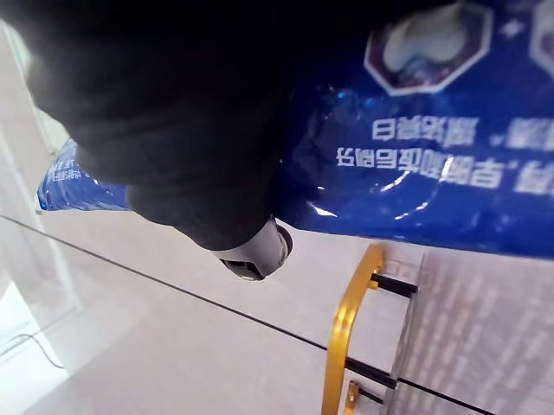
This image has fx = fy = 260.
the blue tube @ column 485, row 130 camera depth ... 51mm
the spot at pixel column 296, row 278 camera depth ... 359mm
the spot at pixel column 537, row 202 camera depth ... 51mm
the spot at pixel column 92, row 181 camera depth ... 150mm
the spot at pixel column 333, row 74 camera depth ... 62mm
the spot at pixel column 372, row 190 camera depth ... 65mm
